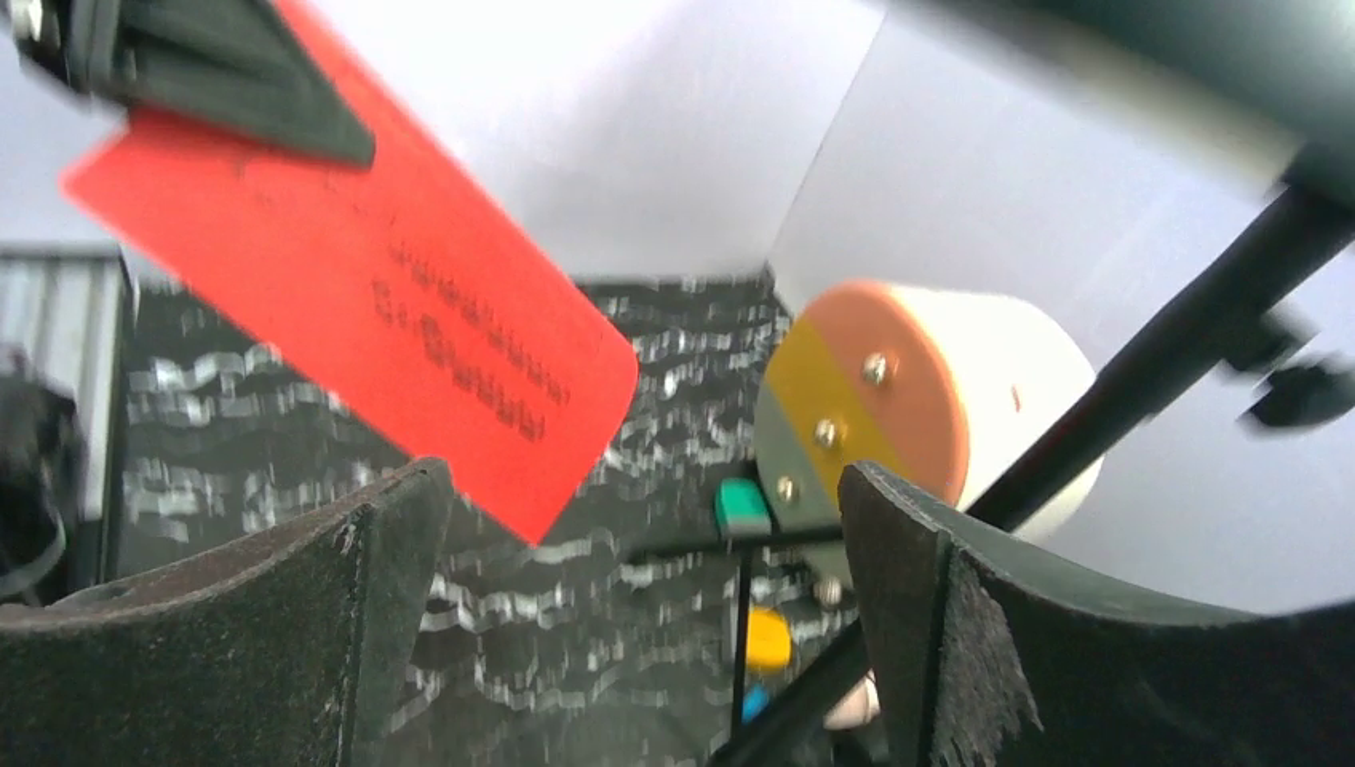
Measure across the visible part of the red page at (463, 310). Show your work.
Real size ≈ 18.5 cm
Edges: (237, 139), (617, 426)
Apparent size = √((617 - 237)² + (426 - 139)²) = 476 px
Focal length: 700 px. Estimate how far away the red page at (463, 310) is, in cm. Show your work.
Distance from the camera = focal length × real size / apparent size = 700 × 18.5 / 476 = 27.2 cm
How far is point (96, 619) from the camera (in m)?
0.061
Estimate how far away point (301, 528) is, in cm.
10.1
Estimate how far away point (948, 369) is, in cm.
47.1
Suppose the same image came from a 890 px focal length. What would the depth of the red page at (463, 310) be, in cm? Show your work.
Distance from the camera = focal length × real size / apparent size = 890 × 18.5 / 476 = 34.6 cm
